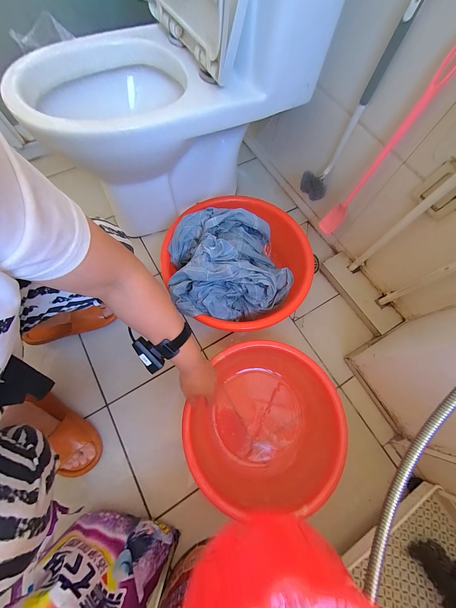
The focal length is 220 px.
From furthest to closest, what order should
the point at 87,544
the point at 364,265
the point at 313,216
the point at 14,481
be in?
1. the point at 313,216
2. the point at 364,265
3. the point at 87,544
4. the point at 14,481

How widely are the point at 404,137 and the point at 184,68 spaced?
0.542m

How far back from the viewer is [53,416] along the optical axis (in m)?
0.566

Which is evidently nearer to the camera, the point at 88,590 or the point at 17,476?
the point at 17,476

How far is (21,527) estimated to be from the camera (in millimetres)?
244

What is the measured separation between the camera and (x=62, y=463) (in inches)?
21.12

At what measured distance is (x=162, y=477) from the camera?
1.868 ft

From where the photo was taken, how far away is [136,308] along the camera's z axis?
32.6cm

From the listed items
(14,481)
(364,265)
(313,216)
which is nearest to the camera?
(14,481)

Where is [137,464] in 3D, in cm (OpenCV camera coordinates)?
(-23.9, 42.4, 58.3)

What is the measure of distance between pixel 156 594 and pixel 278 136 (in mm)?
1284

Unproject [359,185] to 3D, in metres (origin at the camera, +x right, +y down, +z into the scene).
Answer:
(0.360, -0.325, 0.603)

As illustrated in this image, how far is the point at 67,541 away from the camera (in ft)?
1.379

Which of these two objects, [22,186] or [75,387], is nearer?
[22,186]

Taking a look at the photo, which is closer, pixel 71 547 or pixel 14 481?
pixel 14 481

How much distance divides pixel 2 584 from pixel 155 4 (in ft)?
3.423

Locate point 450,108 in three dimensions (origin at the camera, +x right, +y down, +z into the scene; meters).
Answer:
(0.422, -0.371, 0.418)

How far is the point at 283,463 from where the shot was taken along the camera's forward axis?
552mm

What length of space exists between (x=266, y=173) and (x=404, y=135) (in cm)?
53.5

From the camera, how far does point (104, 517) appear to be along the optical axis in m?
0.504

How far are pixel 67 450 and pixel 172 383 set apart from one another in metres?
0.289

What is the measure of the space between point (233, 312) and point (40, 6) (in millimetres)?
985

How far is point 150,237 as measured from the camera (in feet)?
2.623
